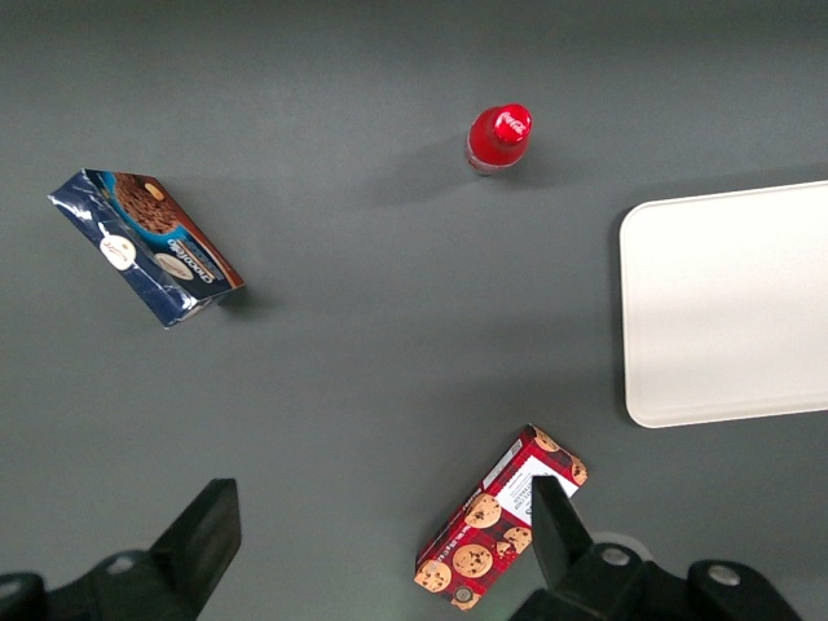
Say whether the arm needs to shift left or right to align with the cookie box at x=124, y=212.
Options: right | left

left

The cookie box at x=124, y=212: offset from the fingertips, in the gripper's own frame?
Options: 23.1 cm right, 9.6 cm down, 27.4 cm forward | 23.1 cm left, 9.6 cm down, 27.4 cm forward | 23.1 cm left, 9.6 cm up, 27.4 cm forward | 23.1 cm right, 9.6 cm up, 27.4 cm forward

23.1 cm left, 9.6 cm up, 27.4 cm forward

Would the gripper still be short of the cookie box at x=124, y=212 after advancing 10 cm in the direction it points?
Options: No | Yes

Yes

